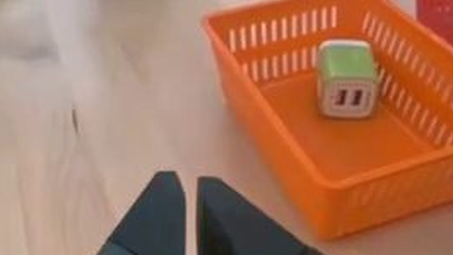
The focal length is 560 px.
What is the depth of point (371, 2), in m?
0.343
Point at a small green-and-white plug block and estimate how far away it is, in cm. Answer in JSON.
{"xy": [346, 55], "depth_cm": 33.2}
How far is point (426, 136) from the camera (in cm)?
31.3
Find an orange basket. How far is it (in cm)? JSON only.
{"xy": [269, 36], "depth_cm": 35.2}
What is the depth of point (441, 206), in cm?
28.3
